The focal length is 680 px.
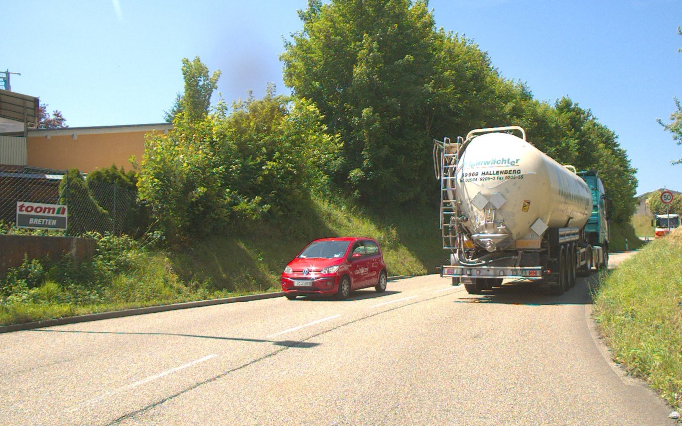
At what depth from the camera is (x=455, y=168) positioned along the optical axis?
603 inches

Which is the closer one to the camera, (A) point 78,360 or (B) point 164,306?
(A) point 78,360

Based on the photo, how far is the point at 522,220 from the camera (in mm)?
14912

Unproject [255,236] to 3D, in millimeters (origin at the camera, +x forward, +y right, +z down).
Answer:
(21707, -2723, 721)

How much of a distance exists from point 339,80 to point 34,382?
2734 cm

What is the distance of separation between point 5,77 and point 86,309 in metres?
22.6

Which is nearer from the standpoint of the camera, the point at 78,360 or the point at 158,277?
the point at 78,360

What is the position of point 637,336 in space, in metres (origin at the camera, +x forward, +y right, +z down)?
(8.31, 3.72, 1.47)

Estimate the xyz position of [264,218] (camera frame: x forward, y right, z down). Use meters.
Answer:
(22.86, -2.58, 0.18)

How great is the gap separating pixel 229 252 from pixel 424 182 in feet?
60.7

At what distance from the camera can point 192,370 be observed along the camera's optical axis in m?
8.23

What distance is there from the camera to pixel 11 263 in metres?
13.4

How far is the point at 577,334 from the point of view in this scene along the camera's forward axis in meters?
10.5

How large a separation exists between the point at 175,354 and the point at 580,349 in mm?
5540

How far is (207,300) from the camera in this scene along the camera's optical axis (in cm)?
1570

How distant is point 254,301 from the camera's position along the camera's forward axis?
55.1 ft

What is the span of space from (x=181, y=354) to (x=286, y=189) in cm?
1402

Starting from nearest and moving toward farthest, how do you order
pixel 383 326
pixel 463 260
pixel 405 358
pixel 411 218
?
pixel 405 358 → pixel 383 326 → pixel 463 260 → pixel 411 218

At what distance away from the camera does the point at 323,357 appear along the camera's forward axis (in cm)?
901

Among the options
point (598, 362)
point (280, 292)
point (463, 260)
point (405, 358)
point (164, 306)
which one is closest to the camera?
point (598, 362)

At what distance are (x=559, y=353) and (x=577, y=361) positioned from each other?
1.86 feet

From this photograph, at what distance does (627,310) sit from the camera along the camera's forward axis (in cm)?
957

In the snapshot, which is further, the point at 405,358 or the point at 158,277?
the point at 158,277
